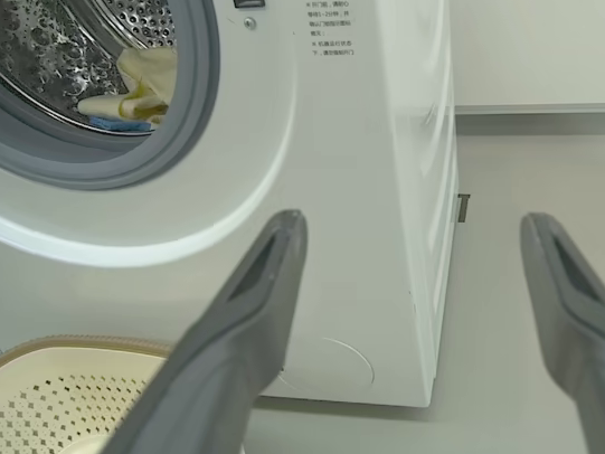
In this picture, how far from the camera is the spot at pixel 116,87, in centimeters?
I'd estimate 60.7cm.

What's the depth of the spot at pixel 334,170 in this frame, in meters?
Its depth is about 0.395m.

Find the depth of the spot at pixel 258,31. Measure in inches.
14.3in.

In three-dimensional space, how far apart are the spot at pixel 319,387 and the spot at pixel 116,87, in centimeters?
~37.3cm

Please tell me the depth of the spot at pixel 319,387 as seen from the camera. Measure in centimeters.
Maybe 57.2cm.

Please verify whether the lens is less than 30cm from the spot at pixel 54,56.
No

